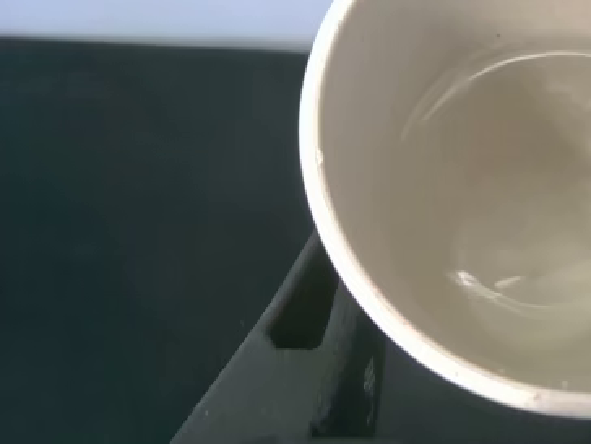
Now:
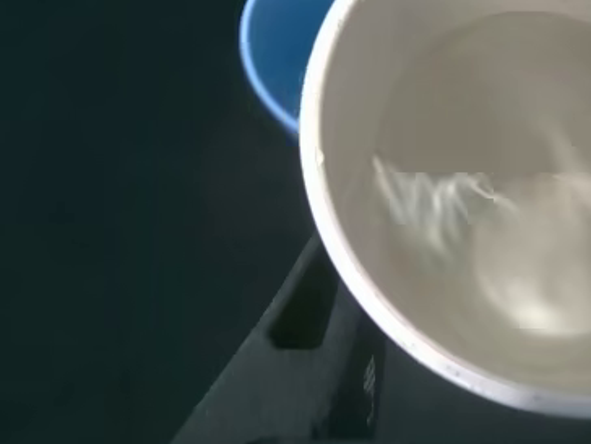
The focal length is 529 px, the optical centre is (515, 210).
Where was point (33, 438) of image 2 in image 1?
out of view
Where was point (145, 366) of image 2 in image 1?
out of view
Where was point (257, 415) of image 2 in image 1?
on the gripper
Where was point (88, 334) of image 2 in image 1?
out of view
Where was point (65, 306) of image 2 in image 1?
out of view
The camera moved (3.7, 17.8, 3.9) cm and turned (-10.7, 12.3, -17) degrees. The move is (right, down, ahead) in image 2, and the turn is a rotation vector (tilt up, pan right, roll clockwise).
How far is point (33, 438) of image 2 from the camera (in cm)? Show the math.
In image 1: out of view, so can't triangulate
Estimated depth ≈ 22.9 cm
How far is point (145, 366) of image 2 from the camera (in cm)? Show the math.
In image 1: out of view, so can't triangulate
Estimated depth ≈ 24.7 cm
